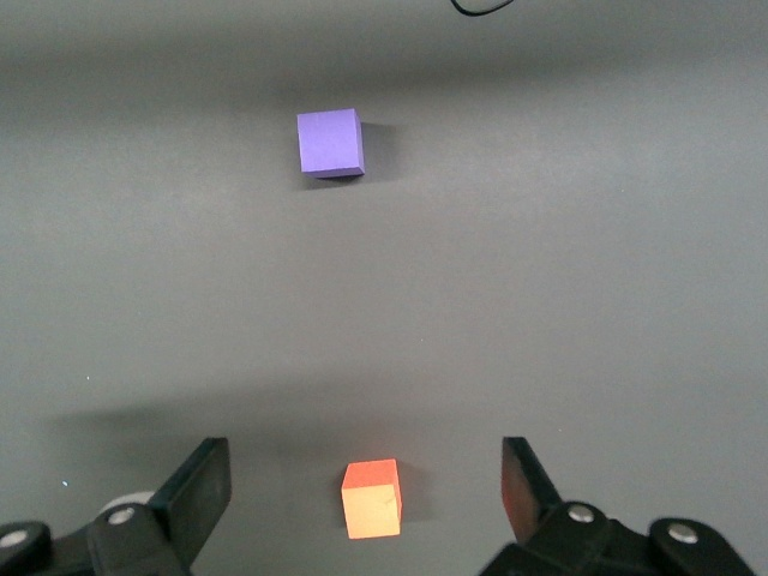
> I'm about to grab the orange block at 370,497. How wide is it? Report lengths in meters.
approx. 0.067 metres
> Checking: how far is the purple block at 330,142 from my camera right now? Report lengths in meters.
approx. 0.483 metres
